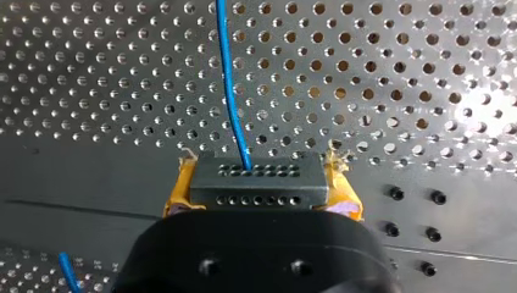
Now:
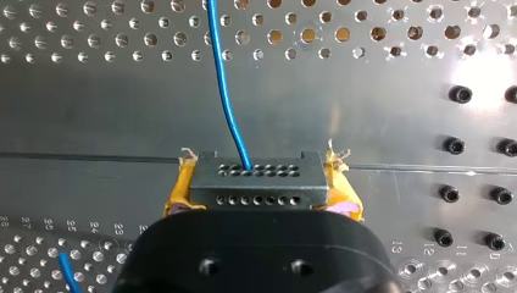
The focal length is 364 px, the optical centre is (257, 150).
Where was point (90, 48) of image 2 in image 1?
[104, 131]
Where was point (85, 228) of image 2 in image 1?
[90, 265]
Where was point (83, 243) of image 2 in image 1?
[87, 276]
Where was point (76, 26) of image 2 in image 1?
[94, 114]
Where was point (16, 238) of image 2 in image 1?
[34, 268]
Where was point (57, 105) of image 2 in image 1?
[75, 170]
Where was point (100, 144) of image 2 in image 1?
[106, 201]
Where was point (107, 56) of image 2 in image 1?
[116, 139]
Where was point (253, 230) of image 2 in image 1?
on the gripper
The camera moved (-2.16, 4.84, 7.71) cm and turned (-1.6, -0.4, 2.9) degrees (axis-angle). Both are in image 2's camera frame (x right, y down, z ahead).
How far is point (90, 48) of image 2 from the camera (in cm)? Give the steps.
In image 1: (104, 131)
Lens distortion: small
Without the rotation = (104, 131) rotated by (1.6, 0.4, -2.9) degrees = (106, 129)
Parallax in y = 129 - 48 = 81 px
Pixels from centre = 129 - 150 = -21 px
Depth = (focal length · move down - pixels from centre · move ahead) / parallax = (364 · 4.84 - (-21) · 7.71) / 81 = (1761.76 - (-161.91)) / 81 = 1923.67 / 81 = 23.7 cm
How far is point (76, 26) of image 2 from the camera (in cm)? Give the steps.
In image 1: (94, 114)
Lens distortion: small
Without the rotation = (94, 114) rotated by (1.6, 0.4, -2.9) degrees = (95, 112)
Parallax in y = 112 - 26 = 86 px
Pixels from centre = 112 - 150 = -38 px
Depth = (focal length · move down - pixels from centre · move ahead) / parallax = (364 · 4.84 - (-38) · 7.71) / 86 = (1761.76 - (-292.98)) / 86 = 2054.74 / 86 = 23.9 cm
